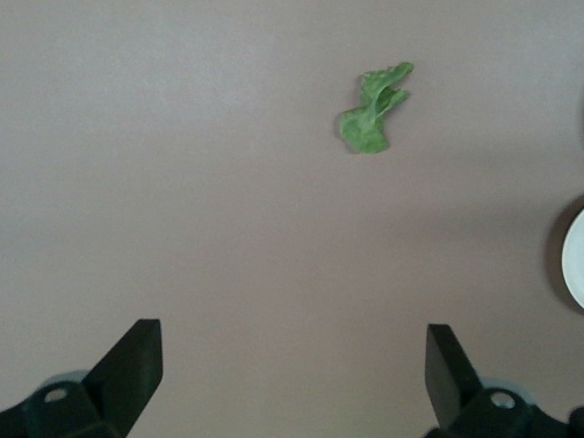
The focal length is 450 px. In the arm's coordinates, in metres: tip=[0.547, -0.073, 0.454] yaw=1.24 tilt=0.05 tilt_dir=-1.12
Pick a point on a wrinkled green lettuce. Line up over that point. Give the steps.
Wrinkled green lettuce: pixel (372, 109)
Where the gripper would land: (326, 180)
Gap right in the picture: about 0.060 m
Gap up in the picture: about 0.094 m
Picture right, in the arm's axes = (cos(yaw), sin(yaw)) = (cos(1.24), sin(1.24)) = (0.325, 0.946)
Picture up, in the arm's axes = (-sin(yaw), cos(yaw)) = (-0.946, 0.325)
Move = gap right * picture right + gap up * picture up = 0.060 * (0.325, 0.946) + 0.094 * (-0.946, 0.325) = (-0.069, 0.087) m
New position = tip + move = (0.547, -0.073) + (-0.069, 0.087) = (0.478, 0.014) m
Distance to move = sqrt((-0.069)^2 + 0.087^2) = 0.111 m
Lined up to begin with (within 0.02 m)? 0.111 >= 0.02, so no
